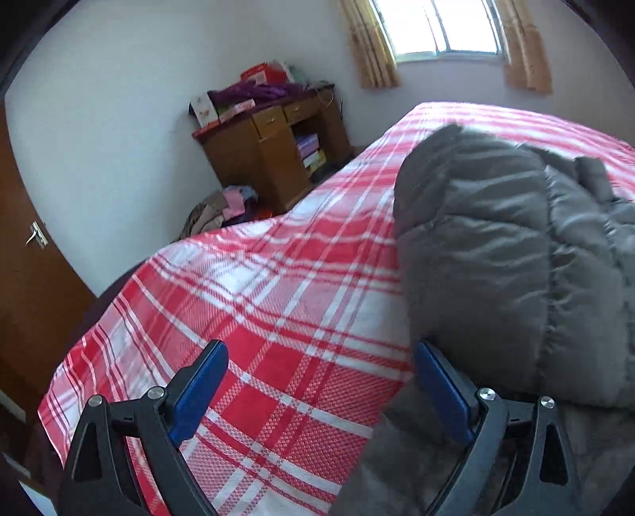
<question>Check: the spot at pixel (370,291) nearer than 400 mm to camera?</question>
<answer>Yes</answer>
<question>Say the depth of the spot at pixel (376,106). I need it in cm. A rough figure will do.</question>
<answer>171 cm</answer>
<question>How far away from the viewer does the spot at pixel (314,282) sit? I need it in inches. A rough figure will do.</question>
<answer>9 in</answer>
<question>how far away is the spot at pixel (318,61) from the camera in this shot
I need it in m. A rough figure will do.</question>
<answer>1.56 m</answer>
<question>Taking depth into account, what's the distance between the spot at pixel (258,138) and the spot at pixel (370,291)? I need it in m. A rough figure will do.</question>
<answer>1.37 m</answer>
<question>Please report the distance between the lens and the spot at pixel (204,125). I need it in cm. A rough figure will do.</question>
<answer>130 cm</answer>
